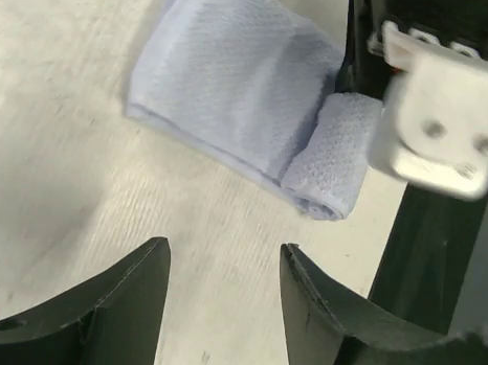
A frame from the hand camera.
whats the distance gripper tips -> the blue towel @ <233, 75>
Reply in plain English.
Approximately 6.2 in.
